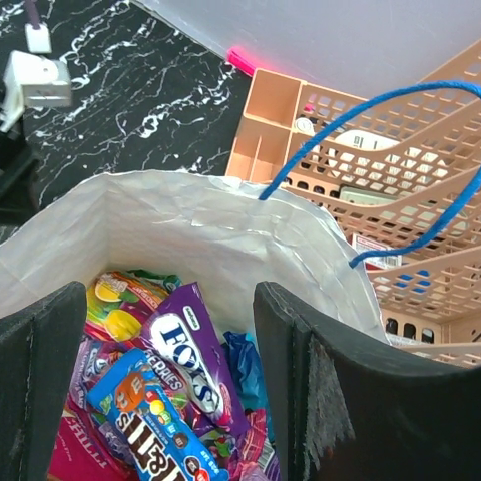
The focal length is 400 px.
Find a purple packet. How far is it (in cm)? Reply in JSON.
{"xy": [178, 331], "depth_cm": 33.9}
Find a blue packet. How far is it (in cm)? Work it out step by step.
Position in the image: (129, 396)
Edge pixels: (129, 449), (179, 415)
Size in pixels = √((179 - 129)² + (449 - 415)²) = 60 px
True size ≈ 4.6 cm
Distance = focal length · true size / size in pixels = 400 · 4.6 / 60 = 30.7 cm
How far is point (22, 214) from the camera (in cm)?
40.9
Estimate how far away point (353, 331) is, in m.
0.09
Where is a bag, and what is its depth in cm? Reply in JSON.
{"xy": [205, 229], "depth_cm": 28.2}
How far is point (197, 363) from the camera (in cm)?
32.7
